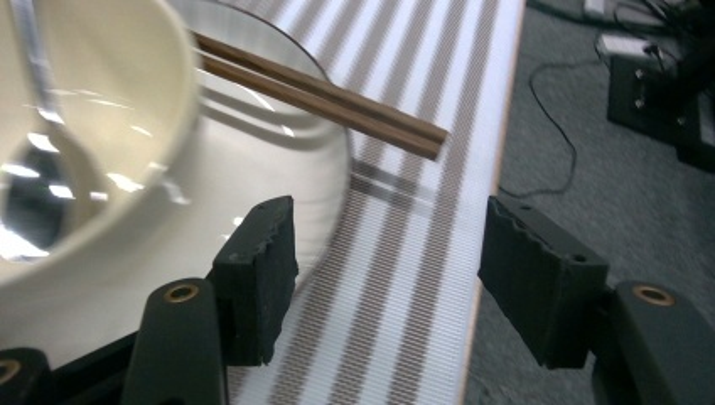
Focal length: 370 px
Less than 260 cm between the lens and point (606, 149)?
Yes.
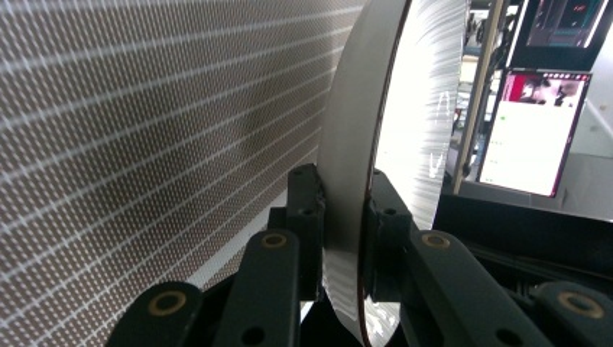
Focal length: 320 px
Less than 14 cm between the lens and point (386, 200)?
Yes.
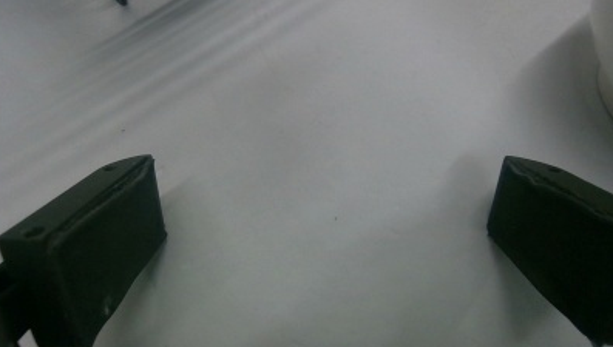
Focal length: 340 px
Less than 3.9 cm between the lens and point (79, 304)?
No.
